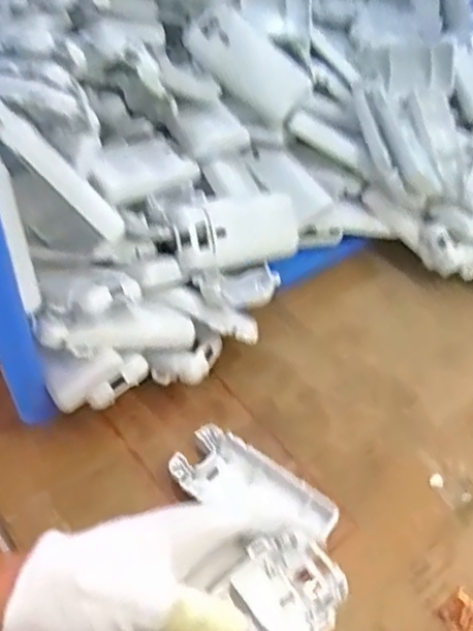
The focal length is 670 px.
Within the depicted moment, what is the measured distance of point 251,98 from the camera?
0.483 metres

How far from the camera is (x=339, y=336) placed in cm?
46.4

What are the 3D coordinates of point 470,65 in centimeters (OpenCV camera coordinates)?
(20.7, -22.0, 58.5)

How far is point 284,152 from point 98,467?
26.1cm

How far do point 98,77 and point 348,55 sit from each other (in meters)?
0.244

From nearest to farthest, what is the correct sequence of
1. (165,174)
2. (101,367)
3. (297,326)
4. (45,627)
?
(45,627), (101,367), (165,174), (297,326)

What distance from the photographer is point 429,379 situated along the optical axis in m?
0.451

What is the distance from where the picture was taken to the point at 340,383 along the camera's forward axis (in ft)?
1.452

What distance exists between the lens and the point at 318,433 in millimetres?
425

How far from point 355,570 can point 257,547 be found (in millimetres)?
63

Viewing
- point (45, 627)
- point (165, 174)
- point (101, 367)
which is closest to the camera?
point (45, 627)

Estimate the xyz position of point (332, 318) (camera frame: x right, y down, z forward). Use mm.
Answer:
(68, 2, 473)

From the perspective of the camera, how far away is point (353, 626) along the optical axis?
34.5cm

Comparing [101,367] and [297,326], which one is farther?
[297,326]

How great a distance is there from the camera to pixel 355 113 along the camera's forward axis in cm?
51.1

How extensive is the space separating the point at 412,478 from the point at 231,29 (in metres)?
0.319

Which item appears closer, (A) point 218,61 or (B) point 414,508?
(B) point 414,508

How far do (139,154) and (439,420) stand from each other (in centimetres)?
25.7

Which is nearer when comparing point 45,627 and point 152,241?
point 45,627

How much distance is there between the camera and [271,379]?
443 mm

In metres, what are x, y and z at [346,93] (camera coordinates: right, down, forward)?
(0.087, -0.175, 0.523)

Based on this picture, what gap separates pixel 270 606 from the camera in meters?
0.329

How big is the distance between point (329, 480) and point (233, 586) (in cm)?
10.3
